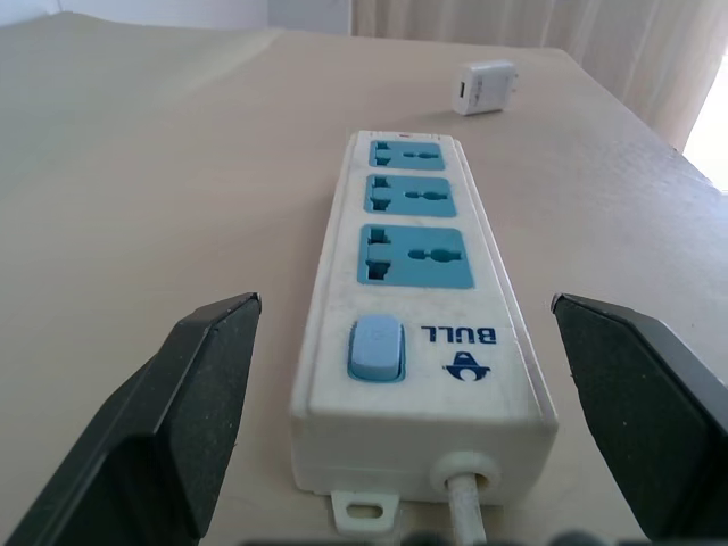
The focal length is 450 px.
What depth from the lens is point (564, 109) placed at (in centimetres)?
35.0

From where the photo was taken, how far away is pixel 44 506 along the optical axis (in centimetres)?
5.2

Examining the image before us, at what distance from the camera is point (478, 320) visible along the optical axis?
4.20 inches

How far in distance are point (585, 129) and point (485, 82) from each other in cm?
8.0

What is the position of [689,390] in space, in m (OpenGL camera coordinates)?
(0.046, -0.017, -0.062)

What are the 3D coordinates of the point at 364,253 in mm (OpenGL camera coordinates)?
(0, 6, -129)

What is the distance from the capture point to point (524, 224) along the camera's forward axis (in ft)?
0.694

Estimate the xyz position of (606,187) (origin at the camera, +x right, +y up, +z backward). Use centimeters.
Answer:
(13.6, 4.9, -24.9)

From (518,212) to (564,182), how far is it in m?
0.052

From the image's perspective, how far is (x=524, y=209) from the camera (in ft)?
0.733

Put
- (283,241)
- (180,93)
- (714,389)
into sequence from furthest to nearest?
(180,93) → (283,241) → (714,389)

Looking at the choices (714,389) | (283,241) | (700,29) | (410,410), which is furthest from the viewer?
(700,29)

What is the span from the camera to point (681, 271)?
0.187 meters

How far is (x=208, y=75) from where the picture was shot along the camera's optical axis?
15.04 inches

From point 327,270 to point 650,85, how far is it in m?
1.236

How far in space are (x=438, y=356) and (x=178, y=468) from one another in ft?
0.183

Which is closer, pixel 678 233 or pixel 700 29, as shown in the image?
pixel 678 233

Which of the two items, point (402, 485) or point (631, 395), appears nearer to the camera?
point (631, 395)

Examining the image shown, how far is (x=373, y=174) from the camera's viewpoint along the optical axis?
17.0 cm

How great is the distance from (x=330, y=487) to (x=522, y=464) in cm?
4.2

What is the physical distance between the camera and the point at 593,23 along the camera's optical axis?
0.967 metres

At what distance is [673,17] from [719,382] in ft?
4.064
